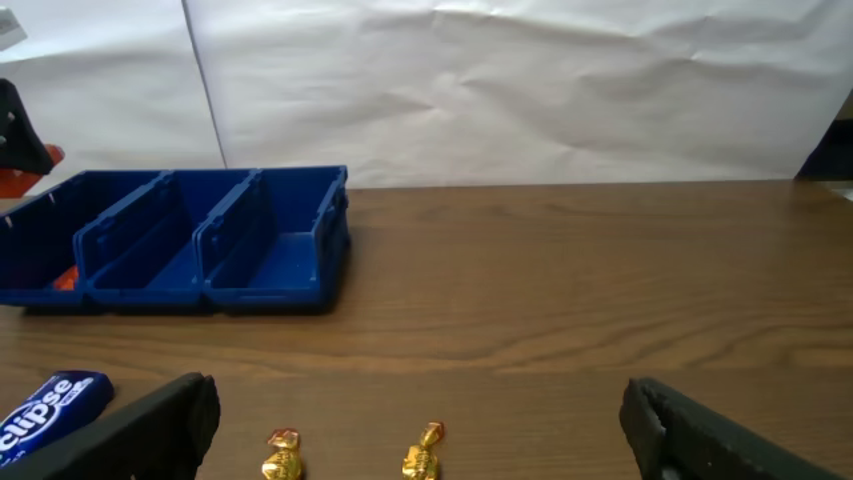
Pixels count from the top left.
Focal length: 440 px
Q: Give the two-axis move, ignoring depth, that centers the gripper on the blue wrapper. Answer in centimetres.
A: 22.9 cm left / 14.5 cm down.
Q: What is the depth gap between the gripper fingertips and the blue wrapper, along the approach direction only (centimetres)?
A: 12.1 cm.
